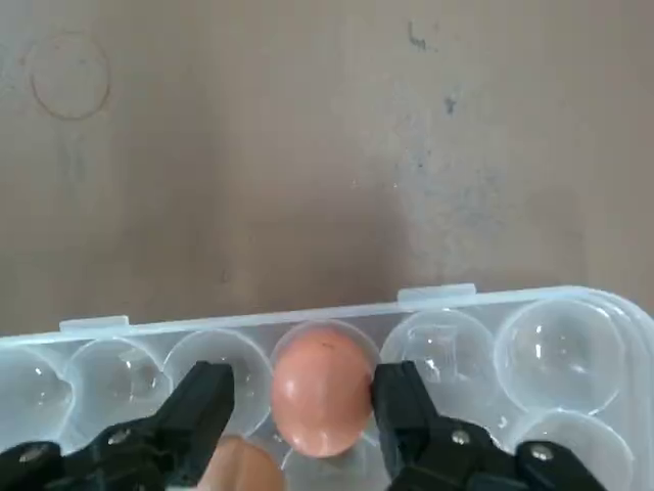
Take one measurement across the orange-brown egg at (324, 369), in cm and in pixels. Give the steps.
Physical size ≈ 5.0 cm
Endpoints: (324, 321), (324, 458)
Size in the image = 458 - 321 = 137 px
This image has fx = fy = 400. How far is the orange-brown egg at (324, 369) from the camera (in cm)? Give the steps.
Depth = focal length * physical size / size in the image = 400 * 5.0 / 137 = 14.6 cm
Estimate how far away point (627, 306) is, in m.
0.143
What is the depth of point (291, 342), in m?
0.161
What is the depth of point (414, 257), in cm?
18.8
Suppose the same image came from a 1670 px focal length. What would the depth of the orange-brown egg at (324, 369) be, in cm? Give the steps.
Depth = focal length * physical size / size in the image = 1670 * 5.0 / 137 = 60.9 cm
